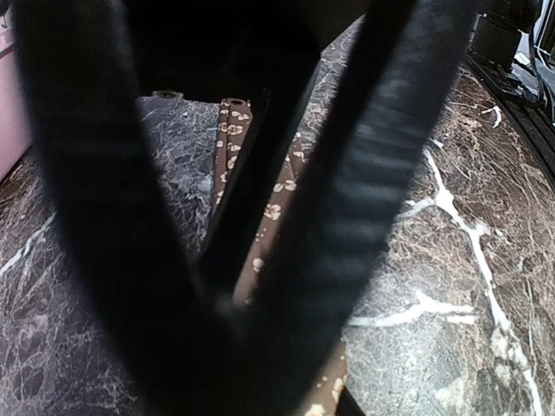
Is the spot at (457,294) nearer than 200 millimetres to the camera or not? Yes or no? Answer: Yes
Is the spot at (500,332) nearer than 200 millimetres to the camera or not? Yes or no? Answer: Yes
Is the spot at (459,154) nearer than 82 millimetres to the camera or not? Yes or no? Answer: No
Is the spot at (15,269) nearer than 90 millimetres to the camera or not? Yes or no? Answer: No
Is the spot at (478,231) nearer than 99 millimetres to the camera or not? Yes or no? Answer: No
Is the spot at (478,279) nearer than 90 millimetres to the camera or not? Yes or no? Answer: No
